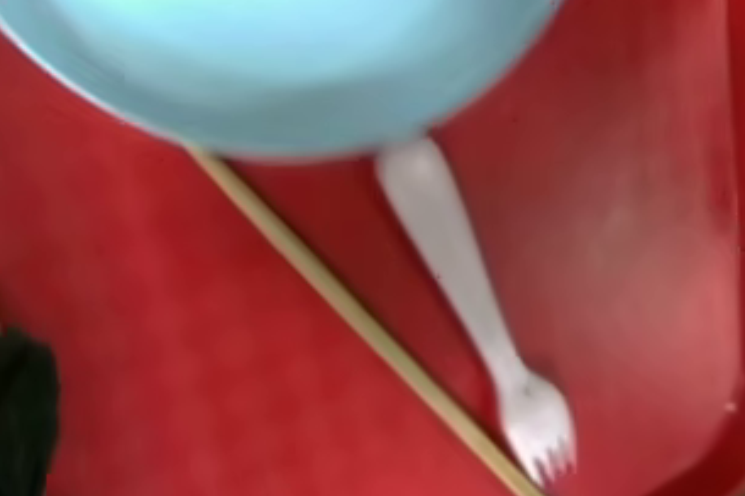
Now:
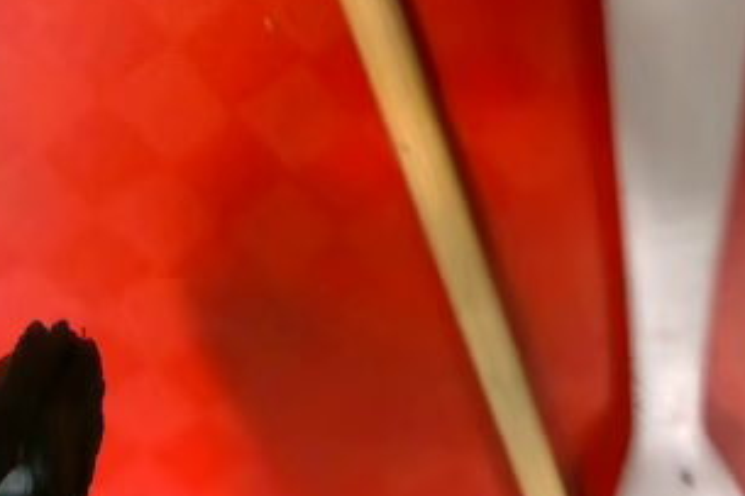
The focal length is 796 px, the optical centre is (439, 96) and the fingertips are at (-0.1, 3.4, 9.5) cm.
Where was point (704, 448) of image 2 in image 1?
[530, 375]
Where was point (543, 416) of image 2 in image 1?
[451, 396]
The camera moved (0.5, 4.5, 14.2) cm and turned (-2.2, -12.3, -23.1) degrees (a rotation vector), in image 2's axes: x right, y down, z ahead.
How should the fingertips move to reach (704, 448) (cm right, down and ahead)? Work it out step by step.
In image 1: (530, 375)
Lens distortion: small
Corrected for the turn = (530, 375) rotated by (2.2, 12.3, 23.1) degrees = (587, 398)
Parallax in x = 587 - 704 = -117 px
Pixels from centre = 587 - 439 = 148 px
Depth = (focal length * move right - pixels from centre * move ahead) / parallax = (796 * 0.5 - 148 * 14.2) / (-117) = (398 - 2101.6) / (-117) = -1703.6 / (-117) = 14.6 cm
Right of the camera = (x - centre x) * depth / focal length = (704 - 439) * 14.6 / 796 = 4.9 cm
Down from the camera = (y - centre y) * depth / focal length = (448 - 96) * 14.6 / 796 = 6.5 cm
From the fingertips = (right, down, depth) - fingertips = (4.9, 6.5, 14.6) - (-0.1, 3.4, 9.5) = (5.0, 3.1, 5.1) cm
Is that point where the fingertips would close? no
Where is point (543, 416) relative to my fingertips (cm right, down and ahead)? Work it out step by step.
In image 1: (451, 396)
Lens distortion: small
Corrected for the turn = (451, 396) rotated by (2.2, 12.3, 23.1) degrees = (505, 380)
Parallax in x = 505 - 543 = -38 px
Pixels from centre = 505 - 439 = 66 px
Depth = (focal length * move right - pixels from centre * move ahead) / parallax = (796 * 0.5 - 66 * 14.2) / (-38) = (398 - 937.2) / (-38) = -539.2 / (-38) = 14.2 cm
Right of the camera = (x - centre x) * depth / focal length = (543 - 439) * 14.2 / 796 = 1.9 cm
Down from the camera = (y - centre y) * depth / focal length = (416 - 96) * 14.2 / 796 = 5.7 cm
From the fingertips = (right, down, depth) - fingertips = (1.9, 5.7, 14.2) - (-0.1, 3.4, 9.5) = (2.0, 2.3, 4.7) cm
Is that point where the fingertips would close? no
